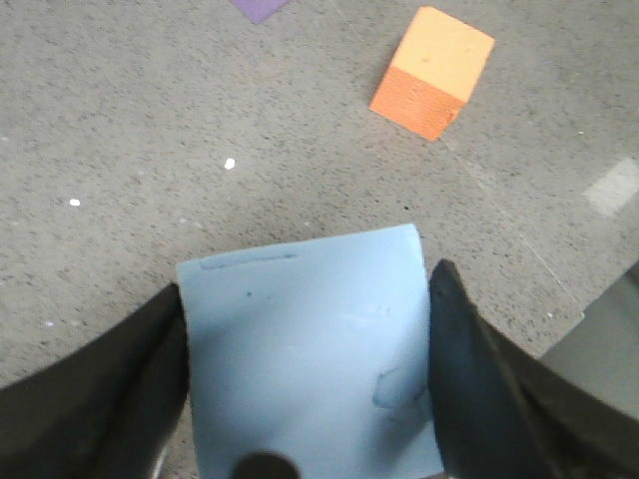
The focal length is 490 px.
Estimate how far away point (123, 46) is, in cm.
37.8
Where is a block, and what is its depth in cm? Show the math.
Position in the image: (431, 77)
Opposite edges: (394, 55), (471, 93)
Size in the image = √((471 − 394)² + (93 − 55)²) = 86 px
Physical size ≈ 5.9 cm
Distance from the camera = focal length × physical size / size in the image = 490 × 5.9 / 86 = 33.6 cm
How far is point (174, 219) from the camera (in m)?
0.341
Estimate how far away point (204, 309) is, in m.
0.106
